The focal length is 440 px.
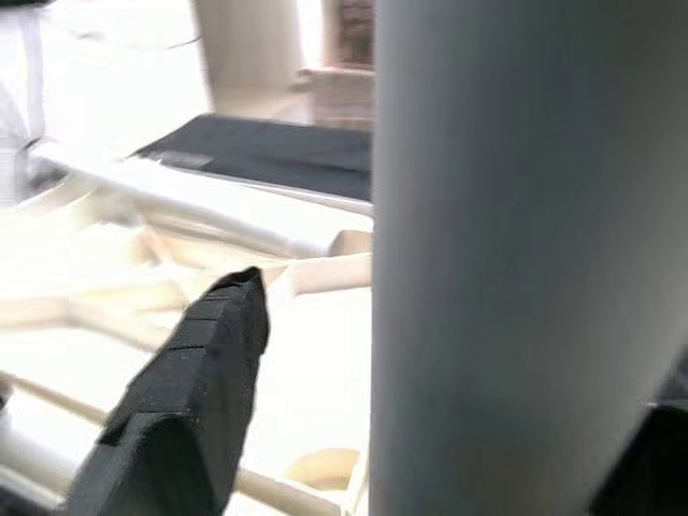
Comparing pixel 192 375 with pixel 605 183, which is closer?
pixel 605 183

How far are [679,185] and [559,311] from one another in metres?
0.014

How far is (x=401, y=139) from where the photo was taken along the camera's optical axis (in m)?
0.043

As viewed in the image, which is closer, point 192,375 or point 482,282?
point 482,282

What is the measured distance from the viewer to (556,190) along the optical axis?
0.035m

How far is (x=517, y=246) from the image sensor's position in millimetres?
38

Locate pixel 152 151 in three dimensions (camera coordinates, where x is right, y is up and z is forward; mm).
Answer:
(-272, 147, 627)

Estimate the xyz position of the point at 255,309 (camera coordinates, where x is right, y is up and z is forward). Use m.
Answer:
(-0.018, -0.012, 0.094)

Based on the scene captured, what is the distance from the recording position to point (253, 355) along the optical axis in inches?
3.47

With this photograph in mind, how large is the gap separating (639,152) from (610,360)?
0.073 feet

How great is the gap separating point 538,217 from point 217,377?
0.173ft

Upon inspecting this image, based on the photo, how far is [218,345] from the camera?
0.071 m

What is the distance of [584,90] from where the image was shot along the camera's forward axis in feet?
0.102

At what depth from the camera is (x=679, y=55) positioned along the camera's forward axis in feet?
0.094

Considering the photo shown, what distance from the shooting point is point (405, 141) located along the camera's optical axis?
0.043 meters

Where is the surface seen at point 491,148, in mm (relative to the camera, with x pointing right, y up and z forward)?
(12, 9, 36)

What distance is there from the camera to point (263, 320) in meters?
0.099
